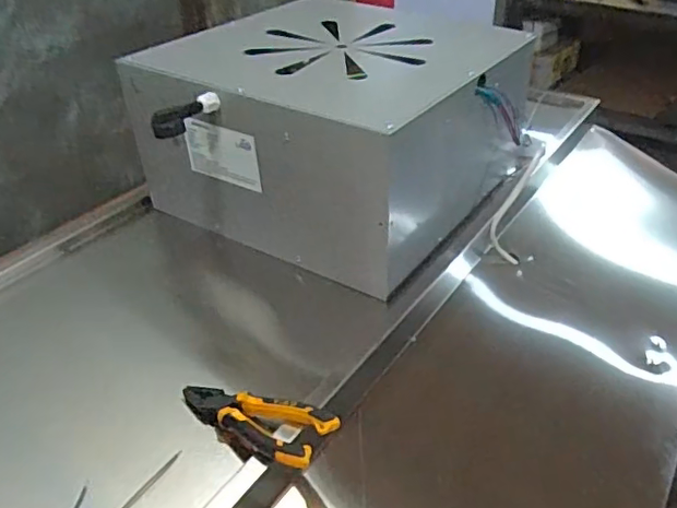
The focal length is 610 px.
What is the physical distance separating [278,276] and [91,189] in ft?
2.731

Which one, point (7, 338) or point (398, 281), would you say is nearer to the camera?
point (398, 281)

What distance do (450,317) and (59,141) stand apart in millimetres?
1002

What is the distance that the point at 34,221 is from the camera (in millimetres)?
1390

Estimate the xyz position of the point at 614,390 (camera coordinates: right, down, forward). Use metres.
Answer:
(0.347, 0.172, 0.731)

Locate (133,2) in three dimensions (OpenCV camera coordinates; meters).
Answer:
(-0.432, -0.537, 1.381)

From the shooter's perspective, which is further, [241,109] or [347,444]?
[241,109]

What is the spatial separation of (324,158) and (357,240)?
0.328 ft

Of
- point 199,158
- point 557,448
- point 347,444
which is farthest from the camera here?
point 199,158

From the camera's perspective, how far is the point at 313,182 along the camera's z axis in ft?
2.316

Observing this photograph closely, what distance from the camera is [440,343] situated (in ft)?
2.414

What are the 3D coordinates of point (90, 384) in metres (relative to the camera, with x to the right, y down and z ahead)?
(-0.360, 0.191, 0.938)

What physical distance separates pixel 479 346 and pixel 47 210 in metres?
1.057

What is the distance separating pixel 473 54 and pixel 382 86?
156 millimetres

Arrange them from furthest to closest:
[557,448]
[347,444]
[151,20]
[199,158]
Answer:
[151,20] > [199,158] > [557,448] > [347,444]

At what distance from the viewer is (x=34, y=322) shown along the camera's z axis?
34.15 inches

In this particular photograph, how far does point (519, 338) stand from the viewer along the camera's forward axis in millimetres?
768

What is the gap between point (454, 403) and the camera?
69.8 centimetres

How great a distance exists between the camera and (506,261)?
2.791 ft

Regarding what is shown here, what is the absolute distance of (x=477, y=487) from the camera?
2.114ft

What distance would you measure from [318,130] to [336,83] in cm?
10.2

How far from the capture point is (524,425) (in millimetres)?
699

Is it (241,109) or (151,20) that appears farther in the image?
(151,20)
